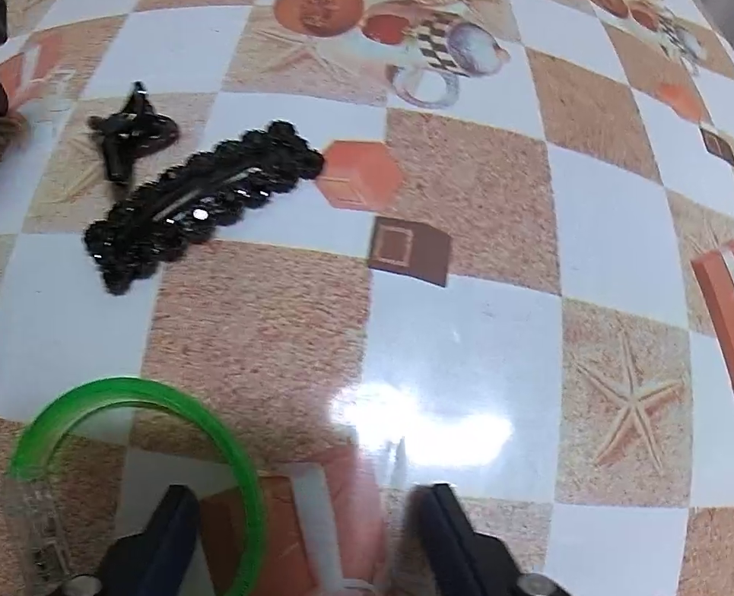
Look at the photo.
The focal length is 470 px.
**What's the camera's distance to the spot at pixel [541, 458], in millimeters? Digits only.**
129

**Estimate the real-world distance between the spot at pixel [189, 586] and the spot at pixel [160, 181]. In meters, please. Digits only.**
0.13

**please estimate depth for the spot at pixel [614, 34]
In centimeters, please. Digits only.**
22

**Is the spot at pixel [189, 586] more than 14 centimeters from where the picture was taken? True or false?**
false

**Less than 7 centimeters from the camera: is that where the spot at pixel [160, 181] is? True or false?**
false

